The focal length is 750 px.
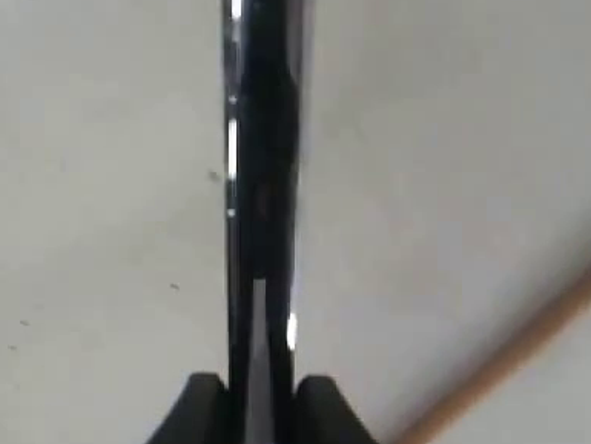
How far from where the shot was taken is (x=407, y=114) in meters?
0.175

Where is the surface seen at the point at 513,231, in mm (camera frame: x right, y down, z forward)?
(54, 2, 194)

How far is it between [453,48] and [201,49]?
0.054m

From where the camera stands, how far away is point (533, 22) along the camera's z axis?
166 mm

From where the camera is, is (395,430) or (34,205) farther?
(395,430)

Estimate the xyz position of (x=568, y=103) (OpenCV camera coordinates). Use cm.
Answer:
(6.1, -2.6, 17.6)

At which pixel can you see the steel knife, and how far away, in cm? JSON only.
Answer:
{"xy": [263, 134], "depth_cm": 9.2}

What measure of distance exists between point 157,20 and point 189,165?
3.5 centimetres

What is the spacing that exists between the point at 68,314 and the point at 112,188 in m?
0.043

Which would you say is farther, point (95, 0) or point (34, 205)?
point (34, 205)

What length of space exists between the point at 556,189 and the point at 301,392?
106mm

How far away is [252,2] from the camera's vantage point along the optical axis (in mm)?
85

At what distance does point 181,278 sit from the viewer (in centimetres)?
19.7

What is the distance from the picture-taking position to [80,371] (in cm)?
21.2

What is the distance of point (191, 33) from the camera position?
162mm

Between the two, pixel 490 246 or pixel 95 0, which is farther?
pixel 490 246

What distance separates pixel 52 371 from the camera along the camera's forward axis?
212mm

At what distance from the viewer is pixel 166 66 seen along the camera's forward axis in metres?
0.166
